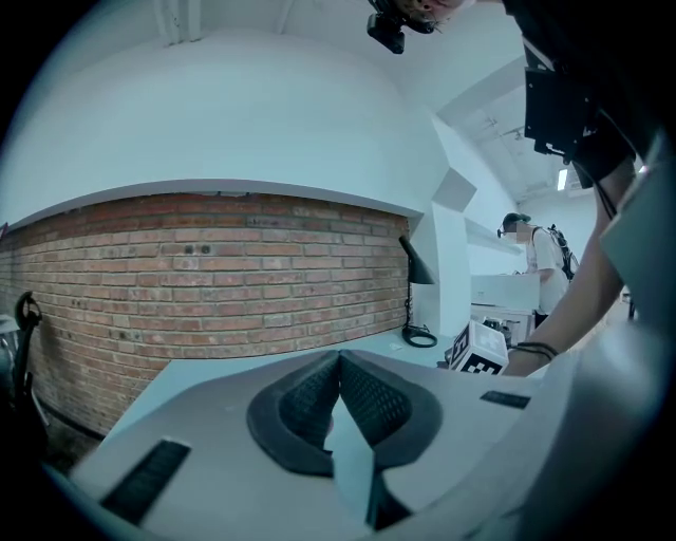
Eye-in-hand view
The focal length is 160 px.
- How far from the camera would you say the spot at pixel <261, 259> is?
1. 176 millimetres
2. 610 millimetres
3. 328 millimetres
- 2. 610 millimetres
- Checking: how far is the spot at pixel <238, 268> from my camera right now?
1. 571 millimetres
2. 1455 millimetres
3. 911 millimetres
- 1. 571 millimetres
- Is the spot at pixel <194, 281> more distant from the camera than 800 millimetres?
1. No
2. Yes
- 1. No
